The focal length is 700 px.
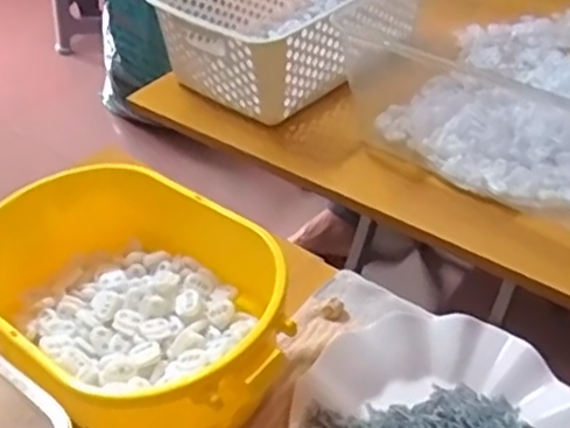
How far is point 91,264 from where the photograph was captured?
0.573 meters

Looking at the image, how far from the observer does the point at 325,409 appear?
470 millimetres

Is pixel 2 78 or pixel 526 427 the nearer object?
pixel 526 427

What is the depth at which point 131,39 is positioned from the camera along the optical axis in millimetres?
1473

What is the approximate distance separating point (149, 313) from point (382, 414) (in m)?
0.181

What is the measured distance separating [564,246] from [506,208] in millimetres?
59

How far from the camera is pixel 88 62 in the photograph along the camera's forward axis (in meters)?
1.992

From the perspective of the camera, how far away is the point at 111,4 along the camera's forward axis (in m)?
1.441

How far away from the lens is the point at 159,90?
33.36 inches

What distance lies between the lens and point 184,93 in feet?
2.749

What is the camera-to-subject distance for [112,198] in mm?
560

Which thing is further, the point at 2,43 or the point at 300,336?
the point at 2,43

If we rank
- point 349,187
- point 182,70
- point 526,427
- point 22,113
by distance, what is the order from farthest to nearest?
point 22,113
point 182,70
point 349,187
point 526,427

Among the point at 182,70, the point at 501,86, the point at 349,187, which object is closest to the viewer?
the point at 349,187

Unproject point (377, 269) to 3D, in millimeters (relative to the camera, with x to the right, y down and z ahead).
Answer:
(156, 95, 1199)

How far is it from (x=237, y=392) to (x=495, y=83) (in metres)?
0.505

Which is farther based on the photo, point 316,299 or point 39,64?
point 39,64

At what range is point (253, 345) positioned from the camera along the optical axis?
418mm

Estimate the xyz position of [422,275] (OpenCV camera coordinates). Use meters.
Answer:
(0.228, 0.102, 1.173)

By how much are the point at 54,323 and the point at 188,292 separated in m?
0.101

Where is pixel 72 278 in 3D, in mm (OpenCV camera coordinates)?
(-170, 51, 558)

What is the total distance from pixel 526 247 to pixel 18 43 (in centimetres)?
202.3

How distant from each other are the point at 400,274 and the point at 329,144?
20.09 inches
